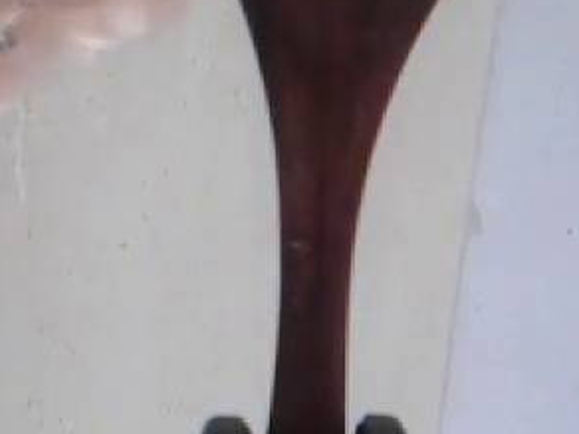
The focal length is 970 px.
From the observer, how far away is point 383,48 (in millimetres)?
111

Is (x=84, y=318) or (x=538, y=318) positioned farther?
(x=538, y=318)

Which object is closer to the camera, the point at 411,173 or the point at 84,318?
the point at 84,318

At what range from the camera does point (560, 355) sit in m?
0.602

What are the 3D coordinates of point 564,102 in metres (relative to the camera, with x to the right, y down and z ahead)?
(0.154, -0.064, 0.546)

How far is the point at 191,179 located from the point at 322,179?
0.297m

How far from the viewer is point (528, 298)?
1.982 feet

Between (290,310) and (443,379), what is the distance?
53.6 cm

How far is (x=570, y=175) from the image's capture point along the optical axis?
0.557 meters

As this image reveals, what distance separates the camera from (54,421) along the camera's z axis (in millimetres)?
380

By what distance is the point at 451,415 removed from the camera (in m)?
0.658

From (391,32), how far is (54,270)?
0.272 meters

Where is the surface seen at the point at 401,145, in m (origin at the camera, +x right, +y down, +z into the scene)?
(0.058, -0.037, 0.509)

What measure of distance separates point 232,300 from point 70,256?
0.331 ft

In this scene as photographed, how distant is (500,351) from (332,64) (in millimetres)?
550

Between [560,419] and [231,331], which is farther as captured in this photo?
[560,419]

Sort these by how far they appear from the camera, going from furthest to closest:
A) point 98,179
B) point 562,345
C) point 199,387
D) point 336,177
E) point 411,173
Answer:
point 562,345 > point 411,173 > point 199,387 > point 98,179 > point 336,177

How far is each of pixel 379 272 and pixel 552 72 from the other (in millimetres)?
148

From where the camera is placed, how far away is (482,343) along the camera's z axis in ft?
2.102

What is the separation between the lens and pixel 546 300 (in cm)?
59.6

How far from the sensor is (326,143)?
4.36 inches

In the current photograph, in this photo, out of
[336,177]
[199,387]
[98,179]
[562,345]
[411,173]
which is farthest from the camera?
[562,345]

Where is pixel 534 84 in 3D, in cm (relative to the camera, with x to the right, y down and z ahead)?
(13.9, -7.6, 55.5)
